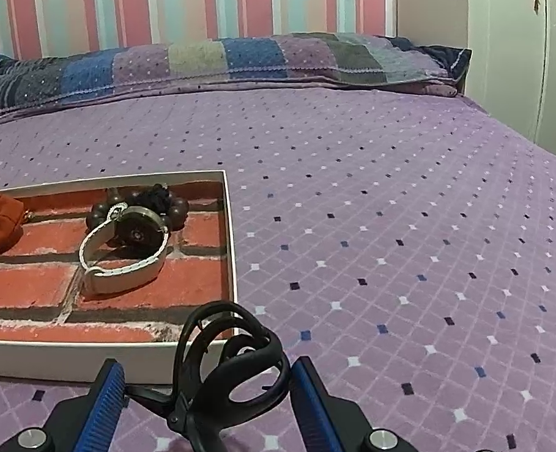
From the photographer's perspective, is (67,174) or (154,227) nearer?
(154,227)

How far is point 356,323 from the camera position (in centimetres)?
24.2

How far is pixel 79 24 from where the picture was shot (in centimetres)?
136.7

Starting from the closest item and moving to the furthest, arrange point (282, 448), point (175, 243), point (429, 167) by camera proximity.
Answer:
point (282, 448)
point (175, 243)
point (429, 167)

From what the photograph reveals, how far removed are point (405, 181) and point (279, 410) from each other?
358 millimetres

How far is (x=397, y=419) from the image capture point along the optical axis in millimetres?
176

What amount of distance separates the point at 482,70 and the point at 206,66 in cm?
93.2

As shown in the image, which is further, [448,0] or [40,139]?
[448,0]

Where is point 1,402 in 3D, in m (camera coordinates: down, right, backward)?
(0.099, -0.154, -0.155)

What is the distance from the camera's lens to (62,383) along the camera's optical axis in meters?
0.176

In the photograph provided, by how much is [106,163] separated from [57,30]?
55.02 inches

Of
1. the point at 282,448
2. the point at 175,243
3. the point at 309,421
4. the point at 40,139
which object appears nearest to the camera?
the point at 309,421

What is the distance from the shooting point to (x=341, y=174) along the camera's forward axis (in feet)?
1.541

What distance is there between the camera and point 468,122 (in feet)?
2.724

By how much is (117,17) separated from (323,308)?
1671 mm

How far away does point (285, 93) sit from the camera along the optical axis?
3.133 ft

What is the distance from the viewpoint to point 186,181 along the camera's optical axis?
38.0 centimetres

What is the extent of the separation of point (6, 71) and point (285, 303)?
59.29 inches

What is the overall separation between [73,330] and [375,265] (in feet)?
0.766

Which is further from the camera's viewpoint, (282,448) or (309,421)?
(282,448)

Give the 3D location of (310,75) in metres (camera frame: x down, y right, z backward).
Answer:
(-0.439, 0.109, -1.048)

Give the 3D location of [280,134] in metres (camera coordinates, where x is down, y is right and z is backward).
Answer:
(-0.149, 0.007, -0.605)

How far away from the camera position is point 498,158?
591 mm
